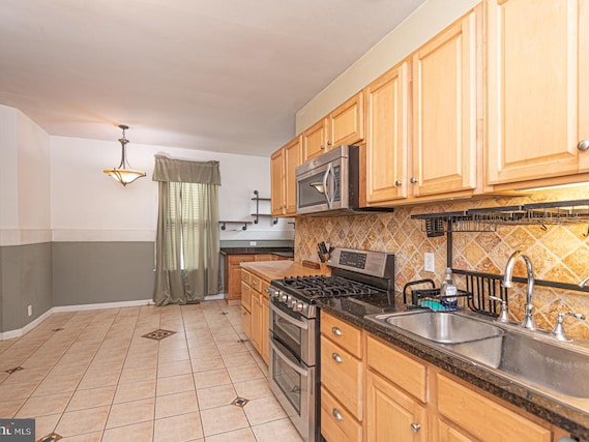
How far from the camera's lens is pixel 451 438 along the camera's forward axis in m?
1.03

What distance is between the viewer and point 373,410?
4.60ft

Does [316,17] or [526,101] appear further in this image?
[316,17]

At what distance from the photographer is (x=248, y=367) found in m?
2.91

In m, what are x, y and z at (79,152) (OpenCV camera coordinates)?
(-3.24, -1.03, 4.83)

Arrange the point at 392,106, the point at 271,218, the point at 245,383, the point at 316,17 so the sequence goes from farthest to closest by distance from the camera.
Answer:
the point at 271,218, the point at 245,383, the point at 316,17, the point at 392,106

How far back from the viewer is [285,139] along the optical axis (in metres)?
4.87

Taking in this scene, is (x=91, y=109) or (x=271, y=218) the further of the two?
(x=271, y=218)

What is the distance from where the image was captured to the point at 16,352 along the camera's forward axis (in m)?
3.26

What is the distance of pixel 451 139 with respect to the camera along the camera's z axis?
136 centimetres

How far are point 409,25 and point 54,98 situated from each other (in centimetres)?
350

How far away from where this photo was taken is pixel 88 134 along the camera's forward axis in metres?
4.60

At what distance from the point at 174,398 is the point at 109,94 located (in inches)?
113

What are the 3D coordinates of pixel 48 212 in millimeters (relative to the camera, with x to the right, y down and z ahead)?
(-3510, -118, 4568)

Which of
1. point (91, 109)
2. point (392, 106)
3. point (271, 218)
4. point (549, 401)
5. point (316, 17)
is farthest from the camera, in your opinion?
point (271, 218)

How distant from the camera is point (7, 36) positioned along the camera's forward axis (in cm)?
225

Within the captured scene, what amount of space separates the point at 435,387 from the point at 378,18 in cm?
211

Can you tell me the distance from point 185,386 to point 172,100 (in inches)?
109

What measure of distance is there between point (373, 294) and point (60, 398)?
2444 millimetres

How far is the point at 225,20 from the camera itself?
6.78ft

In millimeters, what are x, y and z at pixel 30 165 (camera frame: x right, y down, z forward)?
(-3329, -705, 4045)

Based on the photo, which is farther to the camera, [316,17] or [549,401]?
[316,17]

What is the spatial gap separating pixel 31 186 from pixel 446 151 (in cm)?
480
